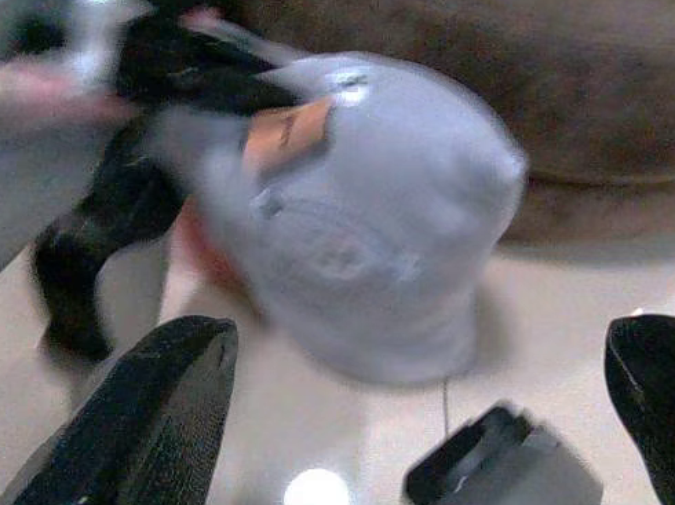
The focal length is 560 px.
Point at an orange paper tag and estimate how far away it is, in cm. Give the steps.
Location: (287, 134)
Endpoints: (283, 109), (293, 158)
Size in pixels = sqrt((293 - 283)^2 + (158 - 109)^2) = 50 px
Real size: about 2.7 cm
Depth = focal length * real size / size in pixels = 560 * 2.7 / 50 = 30.2 cm
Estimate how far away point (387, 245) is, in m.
0.345
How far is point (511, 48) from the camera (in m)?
0.382
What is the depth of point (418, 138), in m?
0.295
